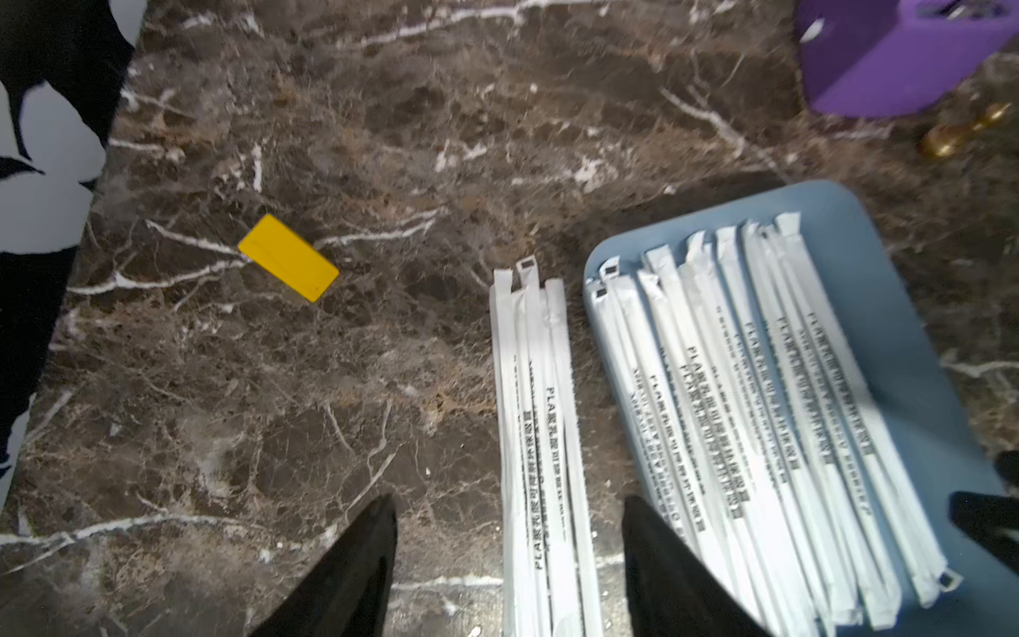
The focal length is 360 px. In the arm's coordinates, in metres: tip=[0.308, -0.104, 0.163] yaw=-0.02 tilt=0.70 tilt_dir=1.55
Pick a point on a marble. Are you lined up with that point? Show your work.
Marble: pixel (458, 138)
Where the gripper would land if lowered vertically: (501, 444)
Offset right in the image ≈ -0.033 m
Offset up in the image ≈ 0.220 m
Image right, in the arm's axes = (cos(yaw), sin(yaw)) = (cos(-0.02), sin(-0.02)) = (1.000, -0.020)
Image up, in the arm's axes = (-sin(yaw), cos(yaw)) = (0.020, 1.000)
Move = offset right × image right + offset up × image up = -0.033 × (1.000, -0.020) + 0.220 × (0.020, 1.000) = (-0.029, 0.221) m
New position = tip + move = (0.308, -0.104) + (-0.029, 0.221) = (0.279, 0.117) m
Distance to move = √((-0.029)² + 0.221²) = 0.223 m
Lined up (within 0.02 m)? 0.223 ≥ 0.02, so no
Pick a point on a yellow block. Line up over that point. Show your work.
Yellow block: pixel (270, 244)
Where the gripper would land if lowered vertically: (501, 444)
Offset right in the image ≈ -0.153 m
Offset up in the image ≈ 0.123 m
Image right, in the arm's axes = (cos(yaw), sin(yaw)) = (cos(-0.02), sin(-0.02)) = (1.000, -0.020)
Image up, in the arm's axes = (-sin(yaw), cos(yaw)) = (0.020, 1.000)
Move = offset right × image right + offset up × image up = -0.153 × (1.000, -0.020) + 0.123 × (0.020, 1.000) = (-0.151, 0.126) m
New position = tip + move = (0.308, -0.104) + (-0.151, 0.126) = (0.157, 0.022) m
Distance to move = √((-0.151)² + 0.126²) = 0.197 m
Lined up before the move (within 0.02 m)? 0.197 ≥ 0.02, so no
